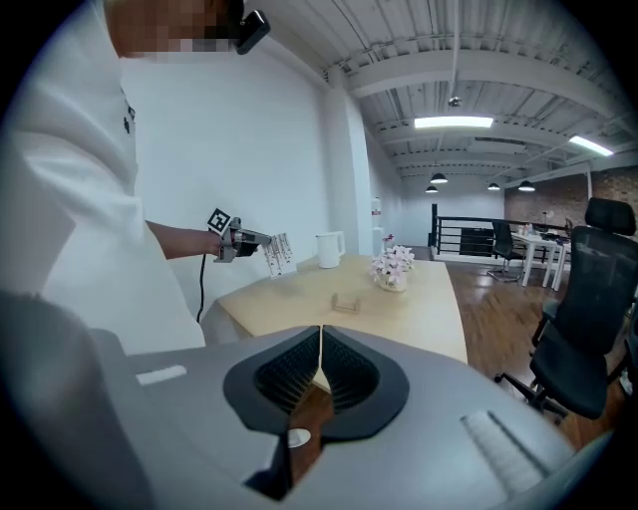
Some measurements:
Operator: Please report the distance between the lens and the point at (446, 246).
A) 206 centimetres
B) 345 centimetres
C) 123 centimetres
D) 74 centimetres
Robot: B) 345 centimetres
Operator: For this image, determine the depth of the point at (401, 161).
A) 401 centimetres
B) 753 centimetres
Robot: A) 401 centimetres
Operator: whether the point at (424, 140) is farther from the viewer than the point at (454, 194)
A) No
B) Yes
Robot: A) No
Operator: From the camera, how far is the point at (393, 315)?
A) 30 centimetres
B) 47 centimetres
Robot: B) 47 centimetres
Operator: How far is the point at (385, 328) from me, looking through this camera?
A) 139 centimetres
B) 42 centimetres
C) 76 centimetres
D) 253 centimetres
Robot: B) 42 centimetres
Operator: how about the point at (304, 255), is it farther than 80 centimetres from the camera
A) Yes
B) No
Robot: A) Yes
Operator: How far apart, point to point, are the point at (393, 315) and the point at (424, 140)?
A) 267 centimetres
B) 91 centimetres
C) 156 centimetres
D) 456 centimetres
Robot: D) 456 centimetres
